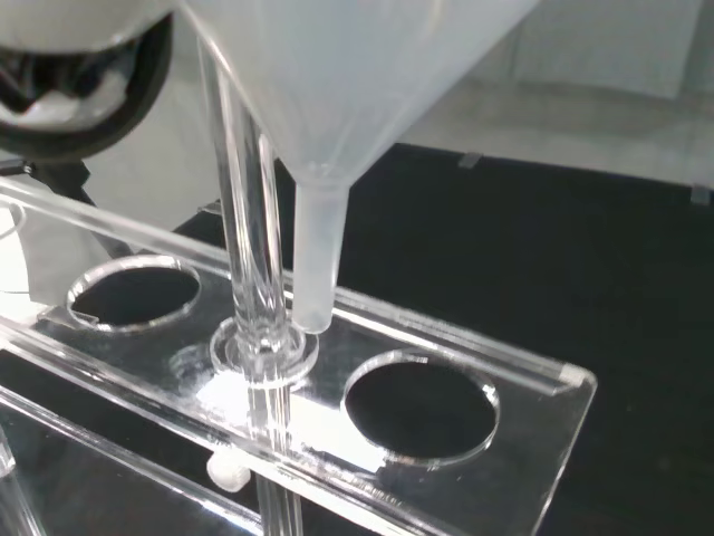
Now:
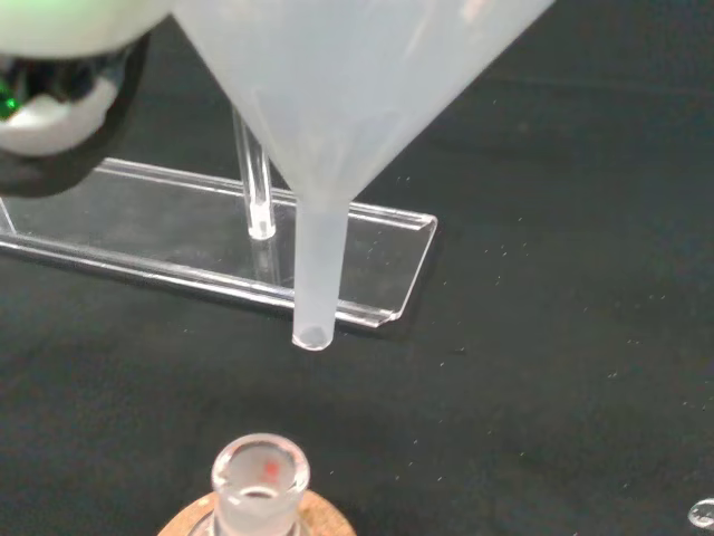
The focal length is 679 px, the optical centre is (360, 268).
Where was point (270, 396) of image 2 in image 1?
out of view
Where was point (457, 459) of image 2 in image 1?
out of view
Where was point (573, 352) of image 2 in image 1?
out of view
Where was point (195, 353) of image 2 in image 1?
out of view
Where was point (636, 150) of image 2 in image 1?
out of view
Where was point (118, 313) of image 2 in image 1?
out of view
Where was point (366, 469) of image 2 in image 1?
out of view
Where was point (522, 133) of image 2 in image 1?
[664, 484]
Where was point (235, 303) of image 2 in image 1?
out of view
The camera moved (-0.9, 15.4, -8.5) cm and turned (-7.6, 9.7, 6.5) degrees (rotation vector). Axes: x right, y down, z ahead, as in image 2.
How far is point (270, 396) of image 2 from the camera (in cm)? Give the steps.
Same point in image 1: out of view, so can't triangulate
Depth ≈ 32.7 cm
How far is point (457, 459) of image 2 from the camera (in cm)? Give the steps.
Same point in image 1: out of view, so can't triangulate
Depth ≈ 29.9 cm
